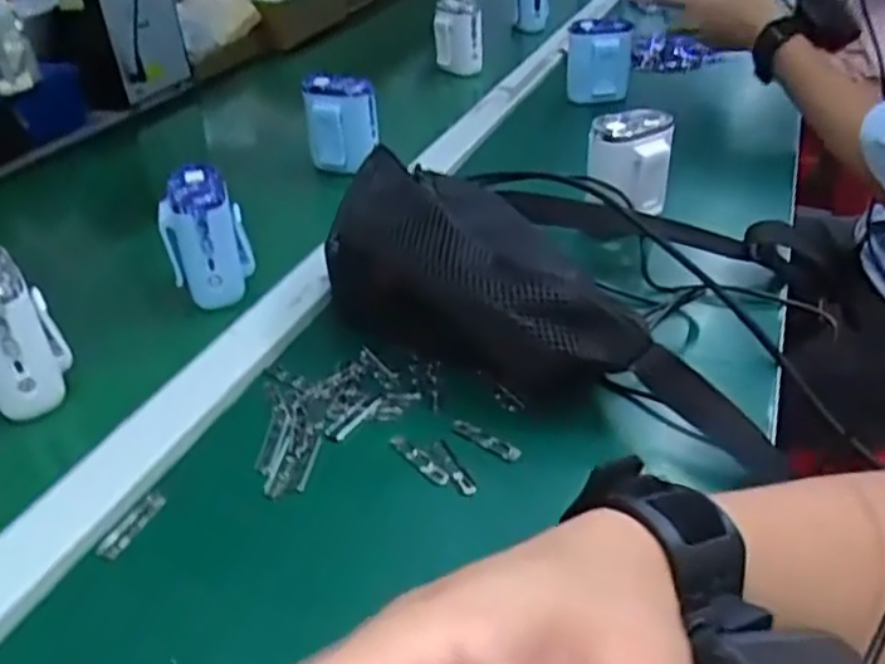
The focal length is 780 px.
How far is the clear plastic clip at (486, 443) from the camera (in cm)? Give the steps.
Endpoints: (452, 422), (519, 458)
Real size ≈ 4.1 cm
Apparent size = √((519 − 452)² + (458 − 422)²) = 76 px
Depth = focal length × real size / apparent size = 780 × 4.1 / 76 = 42.1 cm
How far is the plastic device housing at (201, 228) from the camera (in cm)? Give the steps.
Endpoints: (182, 166), (228, 307)
Real size ≈ 10.5 cm
Apparent size = √((228 − 182)² + (307 − 166)²) = 148 px
Depth = focal length × real size / apparent size = 780 × 10.5 / 148 = 55.3 cm
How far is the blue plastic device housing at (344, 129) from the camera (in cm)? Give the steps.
Endpoints: (341, 75), (341, 174)
Real size ≈ 9.3 cm
Apparent size = 174 − 75 = 99 px
Depth = focal length × real size / apparent size = 780 × 9.3 / 99 = 73.3 cm
